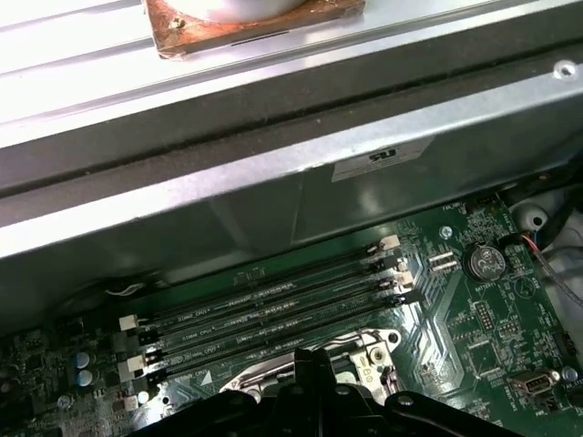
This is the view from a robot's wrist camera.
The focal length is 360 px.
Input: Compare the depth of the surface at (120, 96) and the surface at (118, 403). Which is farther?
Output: The surface at (120, 96), I'd say.
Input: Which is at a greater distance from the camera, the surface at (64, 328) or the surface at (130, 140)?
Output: The surface at (64, 328) is further away.
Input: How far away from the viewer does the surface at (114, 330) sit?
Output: Depth: 7.7 inches.
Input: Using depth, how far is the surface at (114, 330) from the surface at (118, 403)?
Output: Best guess: 1.5 inches.
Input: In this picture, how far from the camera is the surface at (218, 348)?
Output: Close to 7.7 inches.
